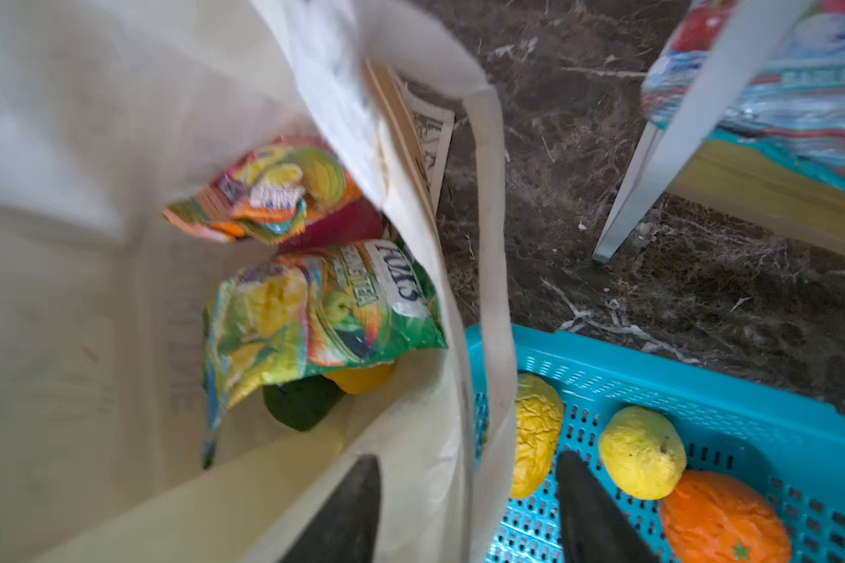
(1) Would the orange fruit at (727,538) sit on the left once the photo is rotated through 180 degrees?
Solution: yes
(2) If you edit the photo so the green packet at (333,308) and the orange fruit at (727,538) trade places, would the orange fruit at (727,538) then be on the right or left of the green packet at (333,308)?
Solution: left
